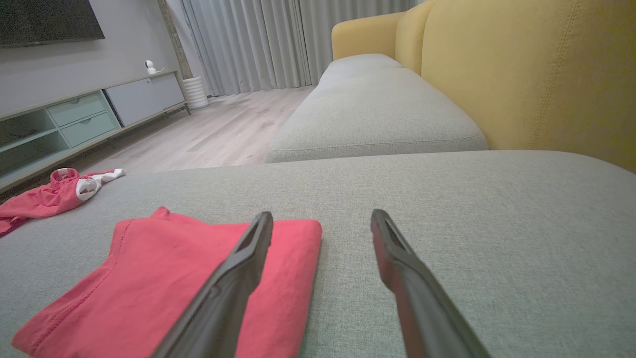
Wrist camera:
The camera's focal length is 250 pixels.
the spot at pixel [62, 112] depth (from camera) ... 160.5 cm
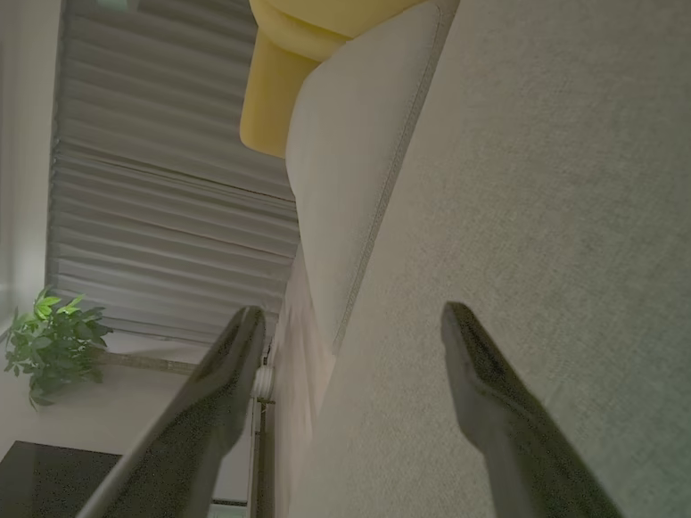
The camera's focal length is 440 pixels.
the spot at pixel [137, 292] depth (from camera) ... 402.0 cm
